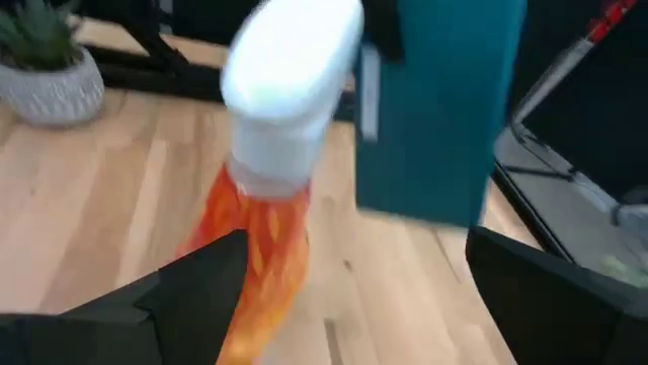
What's the range from the camera to the plant located at (38, 49)? (in m)
0.322

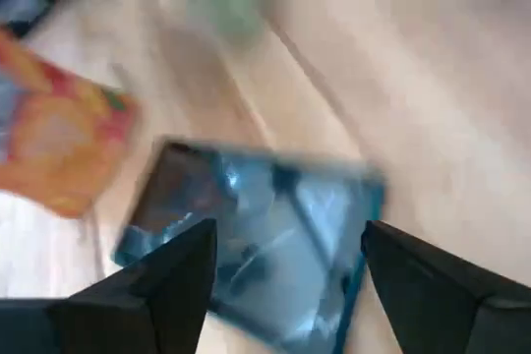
What's the range from the camera to the orange snack bag located at (40, 123)? (in m)
0.243

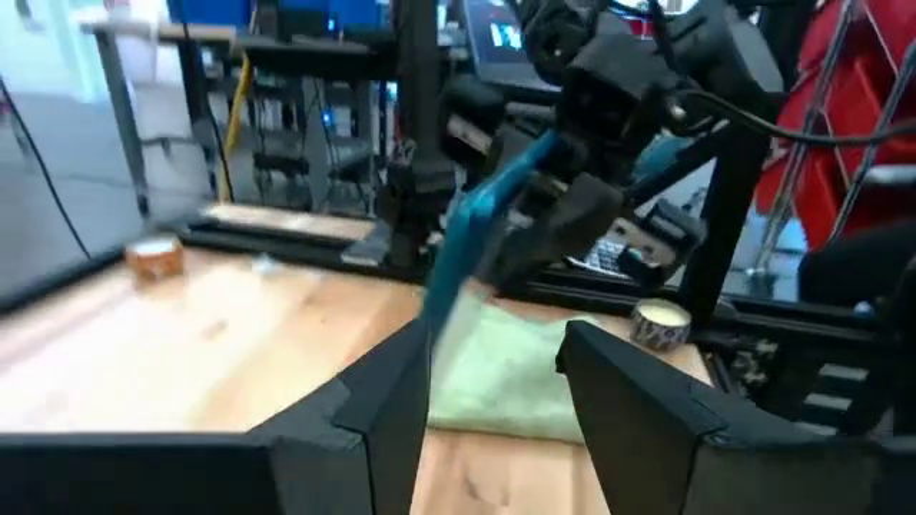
What's the range from the camera to the green microfiber cloth located at (501, 391)? (in m)
0.425

